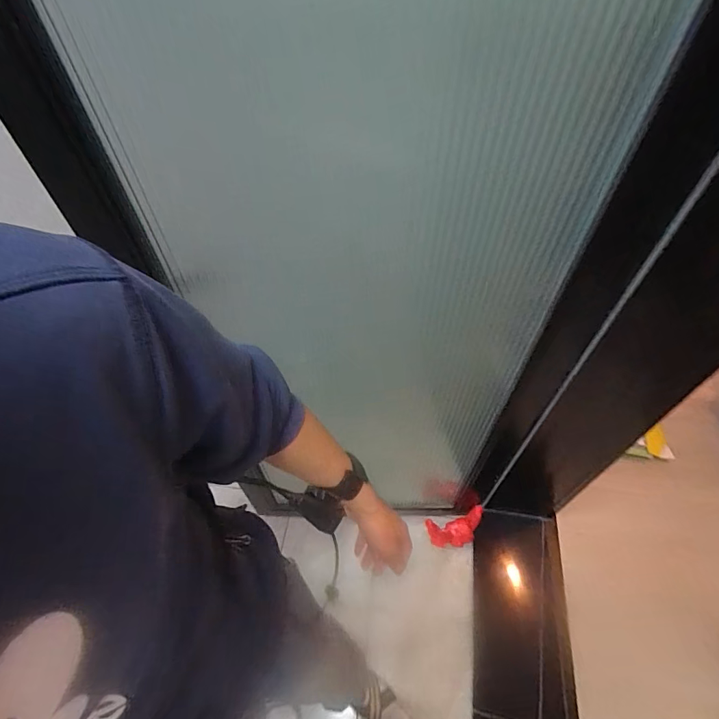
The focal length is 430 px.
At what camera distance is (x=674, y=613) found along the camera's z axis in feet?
4.206

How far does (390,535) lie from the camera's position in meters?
0.591

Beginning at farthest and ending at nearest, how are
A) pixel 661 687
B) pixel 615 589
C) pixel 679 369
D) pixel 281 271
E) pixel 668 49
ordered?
1. pixel 615 589
2. pixel 661 687
3. pixel 679 369
4. pixel 281 271
5. pixel 668 49

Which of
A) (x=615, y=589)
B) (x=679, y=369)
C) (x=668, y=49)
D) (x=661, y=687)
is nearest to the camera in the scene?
(x=668, y=49)

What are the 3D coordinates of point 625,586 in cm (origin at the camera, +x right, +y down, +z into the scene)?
(83.0, 70.8, 133.4)

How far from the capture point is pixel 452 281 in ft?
2.120

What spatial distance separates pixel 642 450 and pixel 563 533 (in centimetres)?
43.1

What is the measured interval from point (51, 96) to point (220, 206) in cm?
18.4

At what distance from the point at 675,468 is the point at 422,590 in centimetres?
99.8

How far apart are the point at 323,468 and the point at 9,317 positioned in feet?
1.281

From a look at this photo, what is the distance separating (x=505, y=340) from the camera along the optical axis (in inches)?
28.90

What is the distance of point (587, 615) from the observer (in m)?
1.290

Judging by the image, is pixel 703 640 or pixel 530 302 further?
pixel 703 640

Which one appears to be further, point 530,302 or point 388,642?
point 388,642

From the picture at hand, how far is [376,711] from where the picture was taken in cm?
106.5

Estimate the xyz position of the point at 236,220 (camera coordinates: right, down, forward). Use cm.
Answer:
(-15.9, -18.0, 55.3)

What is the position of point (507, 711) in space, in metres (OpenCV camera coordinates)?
(0.402, 0.952, 1.158)

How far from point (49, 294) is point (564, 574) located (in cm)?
158.0

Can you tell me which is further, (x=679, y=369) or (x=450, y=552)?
(x=450, y=552)

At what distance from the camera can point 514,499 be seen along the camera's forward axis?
144.1 centimetres

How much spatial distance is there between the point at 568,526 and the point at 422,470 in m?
0.587

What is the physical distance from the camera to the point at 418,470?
1.221 metres

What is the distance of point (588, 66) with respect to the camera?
405 mm
